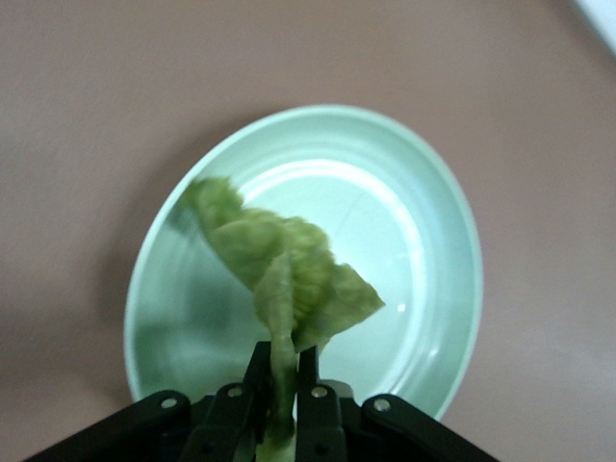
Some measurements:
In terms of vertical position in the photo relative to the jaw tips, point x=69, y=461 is further down.
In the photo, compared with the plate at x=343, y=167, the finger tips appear lower.
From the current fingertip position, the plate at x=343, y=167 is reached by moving 27 millimetres right, 94 millimetres up and 40 millimetres forward.
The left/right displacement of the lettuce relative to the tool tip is 10 millimetres right.
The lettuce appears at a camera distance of 144 millimetres.
